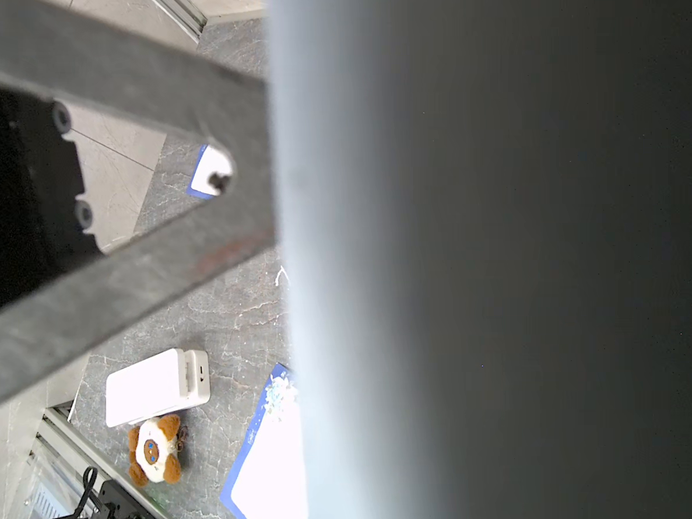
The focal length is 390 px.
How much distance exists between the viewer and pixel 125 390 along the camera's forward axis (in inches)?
20.91

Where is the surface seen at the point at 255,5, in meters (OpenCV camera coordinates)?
(-0.155, -0.408, 0.675)

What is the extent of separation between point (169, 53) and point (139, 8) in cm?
82.2

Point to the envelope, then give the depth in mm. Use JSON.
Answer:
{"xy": [273, 480], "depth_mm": 457}

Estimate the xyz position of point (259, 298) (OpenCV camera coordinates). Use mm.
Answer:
(-115, 48, 526)

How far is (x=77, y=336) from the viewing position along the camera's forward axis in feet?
0.181

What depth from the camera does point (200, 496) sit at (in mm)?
501

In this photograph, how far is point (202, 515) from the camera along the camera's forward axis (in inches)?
19.40

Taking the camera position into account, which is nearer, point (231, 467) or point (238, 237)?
point (238, 237)

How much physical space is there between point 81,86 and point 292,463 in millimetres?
466

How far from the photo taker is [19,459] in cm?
67.9

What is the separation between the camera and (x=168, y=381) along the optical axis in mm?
500

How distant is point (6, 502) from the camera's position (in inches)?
26.58

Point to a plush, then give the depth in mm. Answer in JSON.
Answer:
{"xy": [155, 451], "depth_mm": 507}

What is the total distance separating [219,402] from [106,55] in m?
0.527

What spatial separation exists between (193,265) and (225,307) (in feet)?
1.704

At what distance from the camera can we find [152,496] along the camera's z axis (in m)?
0.536
